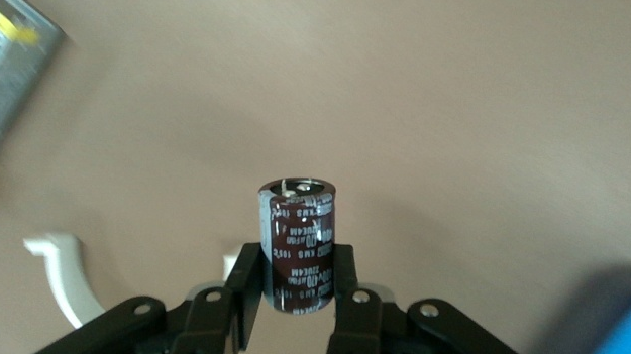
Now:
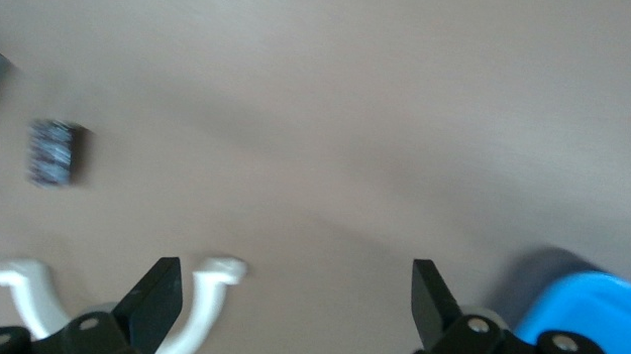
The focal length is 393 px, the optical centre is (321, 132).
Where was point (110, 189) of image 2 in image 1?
[146, 165]
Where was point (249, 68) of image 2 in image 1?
[295, 46]
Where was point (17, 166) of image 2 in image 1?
[62, 138]
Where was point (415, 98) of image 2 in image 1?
[471, 83]
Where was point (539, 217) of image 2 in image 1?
[614, 225]
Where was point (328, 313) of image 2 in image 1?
hidden
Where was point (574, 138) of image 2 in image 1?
out of view
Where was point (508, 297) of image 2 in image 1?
[574, 318]
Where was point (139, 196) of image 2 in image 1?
[174, 174]
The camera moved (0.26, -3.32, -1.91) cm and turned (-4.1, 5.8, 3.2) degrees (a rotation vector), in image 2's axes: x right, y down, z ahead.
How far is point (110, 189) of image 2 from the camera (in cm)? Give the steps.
In image 1: (146, 165)
Lens distortion: small
Corrected for the turn = (146, 165) rotated by (4.1, -5.8, -3.2) degrees = (98, 149)
Parallax in y = 149 - 189 = -40 px
Pixels from centre = 149 - 132 = 17 px
Depth = (focal length × move down - pixels from centre × move ahead) / parallax = (393 × (-3.32) - 17 × (-1.91)) / (-40) = (-1304.76 - (-32.47)) / (-40) = -1272.29 / (-40) = 31.8 cm
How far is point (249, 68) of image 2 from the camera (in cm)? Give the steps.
In image 1: (295, 46)
Lens distortion: small
Corrected for the turn = (295, 46) rotated by (4.1, -5.8, -3.2) degrees = (248, 17)
Parallax in y = 17 - 68 = -51 px
Pixels from centre = 17 - 132 = -115 px
Depth = (focal length × move down - pixels from centre × move ahead) / parallax = (393 × (-3.32) - (-115) × (-1.91)) / (-51) = (-1304.76 - 219.65) / (-51) = -1524.41 / (-51) = 29.9 cm
